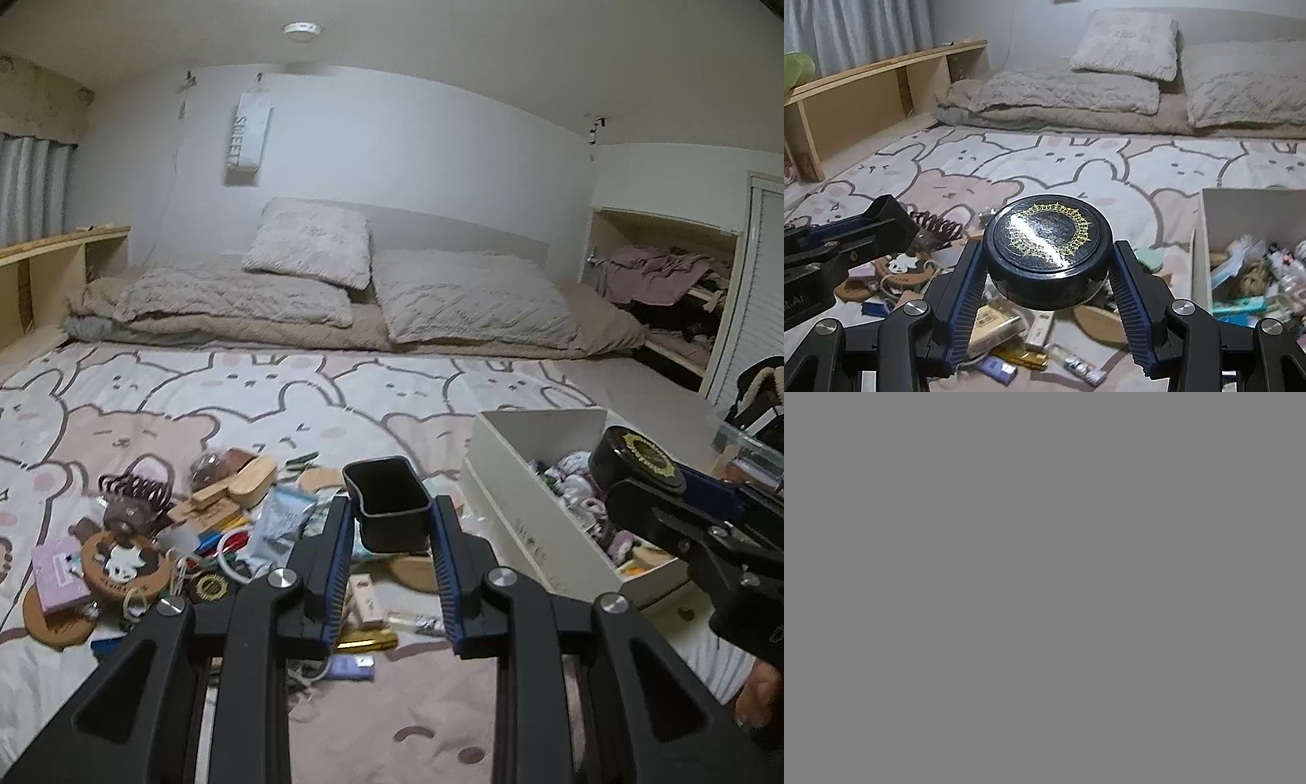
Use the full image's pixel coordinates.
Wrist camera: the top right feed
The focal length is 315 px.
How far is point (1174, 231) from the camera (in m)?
0.49
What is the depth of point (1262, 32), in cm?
101.8
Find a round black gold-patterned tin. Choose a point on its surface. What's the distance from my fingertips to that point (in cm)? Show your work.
Where the fingertips would meet: pixel (1051, 254), depth: about 12.9 cm
Round black gold-patterned tin: pixel (1046, 250), depth: about 10.4 cm
Ahead = object depth - fingertip depth = 10.4 - 12.9 = -2.5 cm
Right of the fingertips: about -0.2 cm
Down from the fingertips: about -0.9 cm
Straight-line distance = sqrt(ahead^2 + right^2 + down^2) = sqrt((-2.5)^2 + (-0.2)^2 + (-0.9)^2) = 2.7 cm
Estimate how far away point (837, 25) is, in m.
0.97
